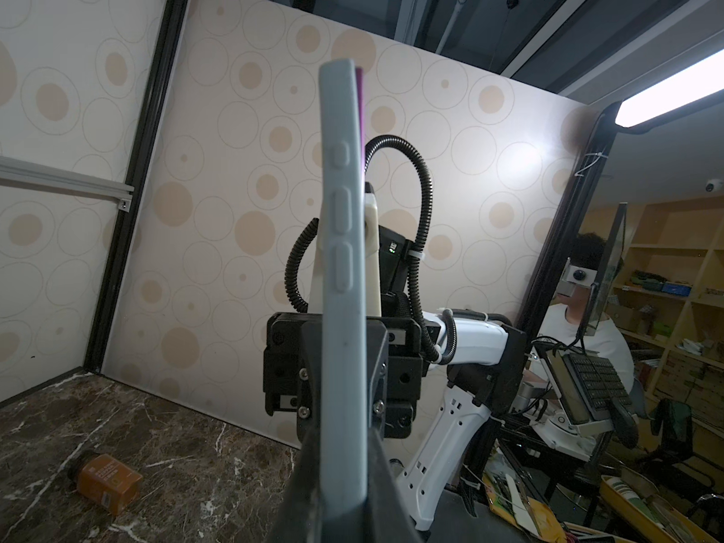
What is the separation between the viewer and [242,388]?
78.6 cm

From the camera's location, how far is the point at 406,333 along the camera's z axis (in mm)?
207

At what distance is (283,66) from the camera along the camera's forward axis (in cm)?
72.8

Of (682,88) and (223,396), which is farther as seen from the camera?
(223,396)

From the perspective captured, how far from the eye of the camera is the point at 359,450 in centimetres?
7.0

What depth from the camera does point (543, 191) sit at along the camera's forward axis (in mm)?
754

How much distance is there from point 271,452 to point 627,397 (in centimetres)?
96.6

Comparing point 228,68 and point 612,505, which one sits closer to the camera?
point 228,68

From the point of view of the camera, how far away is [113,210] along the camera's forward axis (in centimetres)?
70.1

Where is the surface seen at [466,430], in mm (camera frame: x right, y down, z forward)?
(156, 224, 473)

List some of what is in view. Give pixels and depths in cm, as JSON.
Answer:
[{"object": "phone case", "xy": [343, 281], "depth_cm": 7.7}]

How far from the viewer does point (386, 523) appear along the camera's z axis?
61 millimetres

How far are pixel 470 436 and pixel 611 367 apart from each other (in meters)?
0.707

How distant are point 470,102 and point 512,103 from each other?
0.313ft

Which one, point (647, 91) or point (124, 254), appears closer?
point (647, 91)

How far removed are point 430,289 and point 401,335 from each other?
1.926 feet

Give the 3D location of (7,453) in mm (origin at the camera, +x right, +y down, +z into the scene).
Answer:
(-589, 283, 458)

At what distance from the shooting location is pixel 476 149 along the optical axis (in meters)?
0.743
